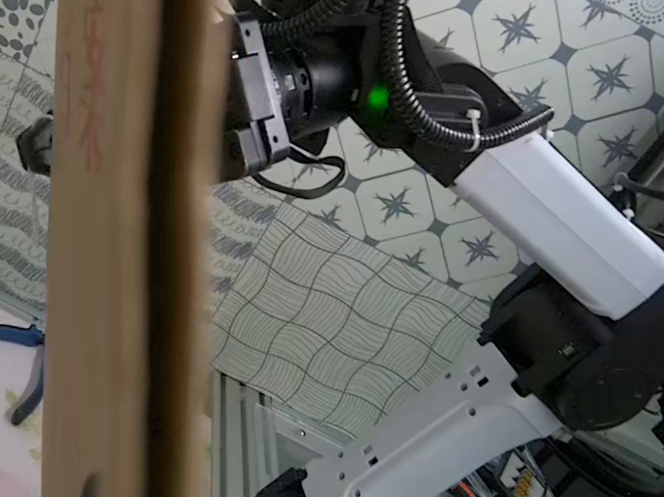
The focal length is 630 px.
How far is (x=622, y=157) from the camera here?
85.2cm

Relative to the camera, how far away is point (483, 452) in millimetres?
559

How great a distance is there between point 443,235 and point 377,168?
4.67 inches

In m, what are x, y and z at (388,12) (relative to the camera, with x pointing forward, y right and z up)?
(0.347, 0.028, 0.116)

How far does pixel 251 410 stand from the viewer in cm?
90.2

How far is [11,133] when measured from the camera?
2.357ft

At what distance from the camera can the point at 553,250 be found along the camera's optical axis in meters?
0.456

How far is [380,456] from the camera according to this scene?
57.8 cm

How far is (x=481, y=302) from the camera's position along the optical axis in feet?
3.009

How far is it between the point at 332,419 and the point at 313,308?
17.4cm

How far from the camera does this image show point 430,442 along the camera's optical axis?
560 mm

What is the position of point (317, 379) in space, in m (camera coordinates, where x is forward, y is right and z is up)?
(0.944, -0.029, -0.165)

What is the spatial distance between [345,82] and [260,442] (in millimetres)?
606

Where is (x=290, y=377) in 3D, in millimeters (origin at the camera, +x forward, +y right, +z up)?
(937, -65, -165)

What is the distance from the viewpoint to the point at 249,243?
830 mm

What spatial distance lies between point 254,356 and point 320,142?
22.86 inches
